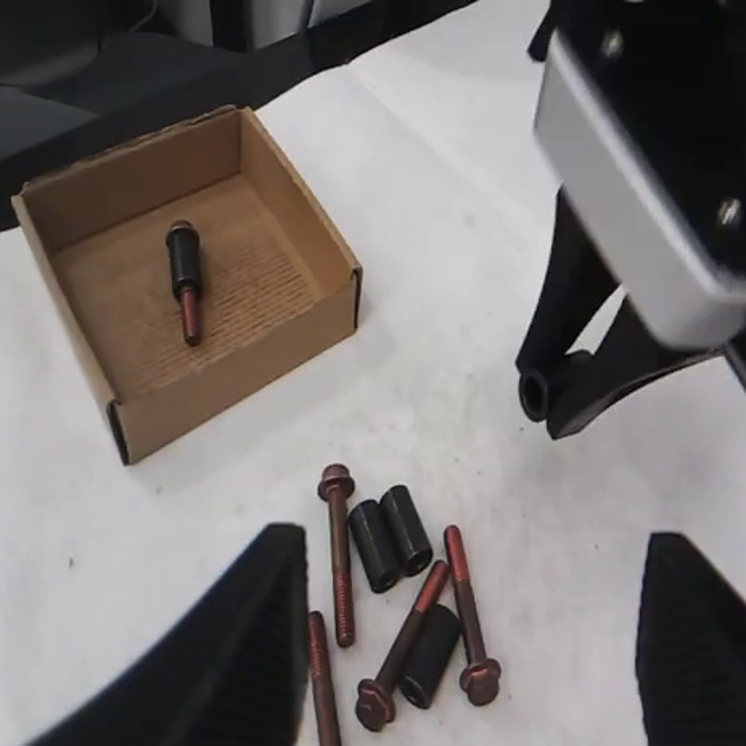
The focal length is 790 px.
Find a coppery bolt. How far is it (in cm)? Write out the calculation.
Pixel: (336, 483)
Edges: (336, 463), (336, 640)
Size in pixels = 640 − 463 = 177 px
True size ≈ 7.4 cm
Distance = focal length × true size ÷ size in pixels = 790 × 7.4 ÷ 177 = 33.0 cm
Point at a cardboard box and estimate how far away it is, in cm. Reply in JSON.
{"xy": [280, 266], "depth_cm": 42.2}
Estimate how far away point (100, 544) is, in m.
0.333
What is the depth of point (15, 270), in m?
0.408
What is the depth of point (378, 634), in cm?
32.4
